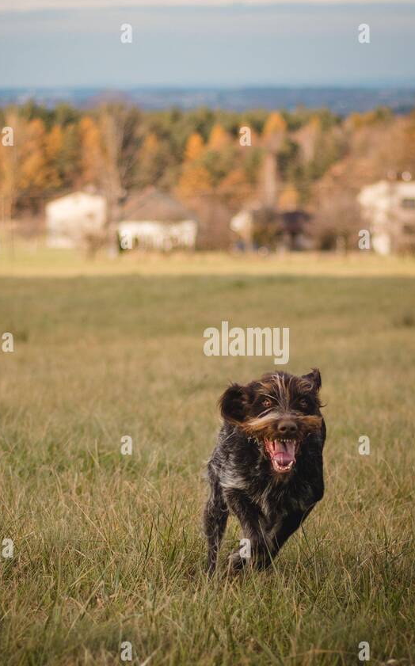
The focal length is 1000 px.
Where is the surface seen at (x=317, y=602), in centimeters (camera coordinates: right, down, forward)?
(59, 145, 531)

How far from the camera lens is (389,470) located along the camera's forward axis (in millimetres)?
8439

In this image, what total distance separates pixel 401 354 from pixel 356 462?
407 inches

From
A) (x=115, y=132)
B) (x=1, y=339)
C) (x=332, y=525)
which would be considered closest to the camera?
(x=332, y=525)

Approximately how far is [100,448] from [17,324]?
16.0 m

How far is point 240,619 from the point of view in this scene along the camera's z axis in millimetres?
5024

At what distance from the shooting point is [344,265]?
5461cm

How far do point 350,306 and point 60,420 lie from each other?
19963mm

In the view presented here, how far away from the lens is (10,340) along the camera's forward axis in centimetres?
2031

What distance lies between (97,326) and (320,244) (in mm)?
55017

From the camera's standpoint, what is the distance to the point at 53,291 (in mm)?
35059

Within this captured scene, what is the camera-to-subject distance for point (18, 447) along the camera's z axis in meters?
9.38

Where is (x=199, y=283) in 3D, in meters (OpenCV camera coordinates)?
(-0.28, -1.88, 37.95)

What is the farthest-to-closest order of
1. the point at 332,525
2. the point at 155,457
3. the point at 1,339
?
the point at 1,339, the point at 155,457, the point at 332,525

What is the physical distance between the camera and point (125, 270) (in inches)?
1987

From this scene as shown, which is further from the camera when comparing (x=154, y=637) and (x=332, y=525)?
(x=332, y=525)

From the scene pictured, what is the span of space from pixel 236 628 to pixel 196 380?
32.7 ft

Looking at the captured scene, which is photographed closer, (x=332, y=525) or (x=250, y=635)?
(x=250, y=635)

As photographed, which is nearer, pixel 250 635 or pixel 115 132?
pixel 250 635

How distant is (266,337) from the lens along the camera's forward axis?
850 inches

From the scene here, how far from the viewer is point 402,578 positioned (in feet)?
19.0

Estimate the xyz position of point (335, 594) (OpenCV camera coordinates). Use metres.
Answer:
(0.71, 1.45, 5.46)

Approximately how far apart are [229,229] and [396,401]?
6270 centimetres
